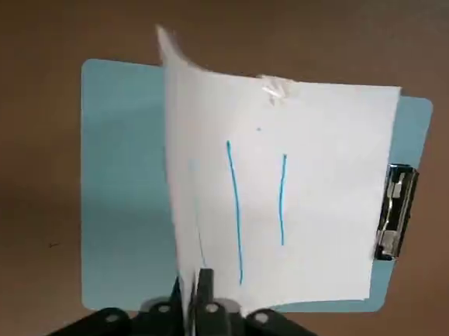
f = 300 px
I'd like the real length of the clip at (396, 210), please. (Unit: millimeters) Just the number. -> 99
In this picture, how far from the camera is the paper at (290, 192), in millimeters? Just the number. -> 276
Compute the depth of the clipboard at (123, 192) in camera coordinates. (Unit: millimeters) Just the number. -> 261
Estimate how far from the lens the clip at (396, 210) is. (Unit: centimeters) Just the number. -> 29.5
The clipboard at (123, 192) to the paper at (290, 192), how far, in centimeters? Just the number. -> 14.9
